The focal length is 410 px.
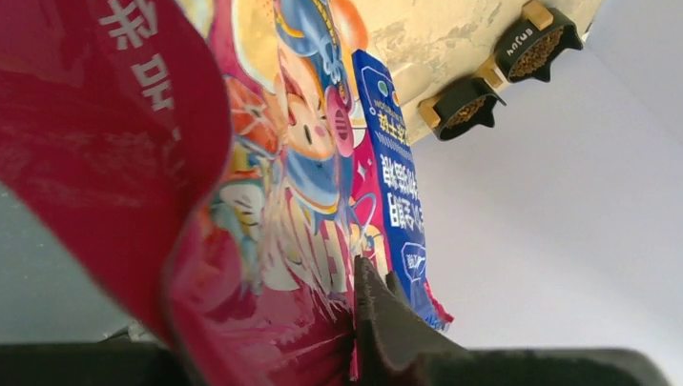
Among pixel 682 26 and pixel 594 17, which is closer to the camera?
pixel 682 26

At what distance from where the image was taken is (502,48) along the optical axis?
25.33 inches

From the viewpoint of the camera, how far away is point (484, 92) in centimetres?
68.4

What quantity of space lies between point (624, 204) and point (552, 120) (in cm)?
21.5

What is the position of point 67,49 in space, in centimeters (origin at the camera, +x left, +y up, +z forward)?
(6.0, 3.1, 9.1)

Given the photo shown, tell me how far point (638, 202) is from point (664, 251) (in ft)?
0.32

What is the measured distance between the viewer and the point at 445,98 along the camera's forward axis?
69.7 centimetres

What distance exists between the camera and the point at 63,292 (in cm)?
63.7

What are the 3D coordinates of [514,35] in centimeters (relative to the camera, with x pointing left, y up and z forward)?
(-26.7, 24.3, 62.0)

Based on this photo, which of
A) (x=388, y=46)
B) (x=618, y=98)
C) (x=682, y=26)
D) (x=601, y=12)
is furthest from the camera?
(x=618, y=98)

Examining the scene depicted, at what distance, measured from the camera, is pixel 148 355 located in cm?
4.0

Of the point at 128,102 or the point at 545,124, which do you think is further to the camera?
the point at 545,124

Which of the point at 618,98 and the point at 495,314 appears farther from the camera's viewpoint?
the point at 618,98

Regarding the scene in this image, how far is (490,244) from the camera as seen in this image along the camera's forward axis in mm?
794

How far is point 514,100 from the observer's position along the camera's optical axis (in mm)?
864

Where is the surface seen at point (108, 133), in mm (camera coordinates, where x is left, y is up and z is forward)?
(49, 13, 88)

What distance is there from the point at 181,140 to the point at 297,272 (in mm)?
44

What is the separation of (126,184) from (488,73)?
718 mm

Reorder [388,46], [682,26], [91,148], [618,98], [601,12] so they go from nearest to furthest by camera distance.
[91,148], [388,46], [682,26], [601,12], [618,98]

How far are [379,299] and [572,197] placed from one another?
82.0cm

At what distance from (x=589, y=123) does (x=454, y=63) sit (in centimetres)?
37.7

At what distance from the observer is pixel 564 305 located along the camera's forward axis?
73.9 cm

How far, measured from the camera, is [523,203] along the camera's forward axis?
803 mm
